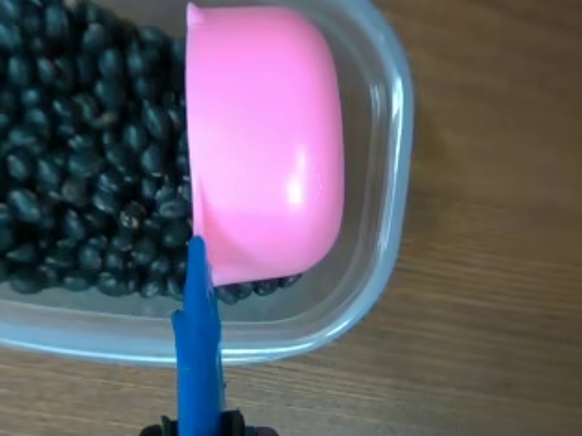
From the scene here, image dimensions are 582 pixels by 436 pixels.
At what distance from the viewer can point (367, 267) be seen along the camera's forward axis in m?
0.186

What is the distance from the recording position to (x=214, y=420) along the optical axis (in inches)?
3.19

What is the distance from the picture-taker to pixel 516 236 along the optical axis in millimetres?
290

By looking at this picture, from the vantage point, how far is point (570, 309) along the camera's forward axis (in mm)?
300

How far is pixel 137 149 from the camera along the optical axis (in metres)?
0.183

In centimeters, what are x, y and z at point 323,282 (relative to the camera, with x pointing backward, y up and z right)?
(-19.8, -2.1, 1.0)

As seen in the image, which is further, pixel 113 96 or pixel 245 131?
pixel 113 96

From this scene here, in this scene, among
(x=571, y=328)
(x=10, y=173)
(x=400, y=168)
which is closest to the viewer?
(x=10, y=173)

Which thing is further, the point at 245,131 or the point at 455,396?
the point at 455,396

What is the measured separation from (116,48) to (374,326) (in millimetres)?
159

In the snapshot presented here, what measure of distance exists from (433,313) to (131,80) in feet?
0.553

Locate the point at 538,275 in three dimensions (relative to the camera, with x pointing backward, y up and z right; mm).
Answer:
(-294, -27, 114)

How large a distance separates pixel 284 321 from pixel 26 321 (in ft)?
0.249

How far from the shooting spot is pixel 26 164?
0.540ft

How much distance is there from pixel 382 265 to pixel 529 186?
5.47 inches

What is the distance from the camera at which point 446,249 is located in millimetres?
278

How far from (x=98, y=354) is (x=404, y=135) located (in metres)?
0.111

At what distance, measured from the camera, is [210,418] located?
8.1 centimetres

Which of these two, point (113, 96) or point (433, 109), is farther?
point (433, 109)

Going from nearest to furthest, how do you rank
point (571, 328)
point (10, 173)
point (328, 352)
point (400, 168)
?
point (10, 173)
point (400, 168)
point (328, 352)
point (571, 328)

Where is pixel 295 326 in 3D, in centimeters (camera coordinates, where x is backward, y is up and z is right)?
(-17.8, -3.2, 0.1)

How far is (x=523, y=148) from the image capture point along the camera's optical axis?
29.2cm

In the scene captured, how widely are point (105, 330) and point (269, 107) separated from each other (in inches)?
3.11
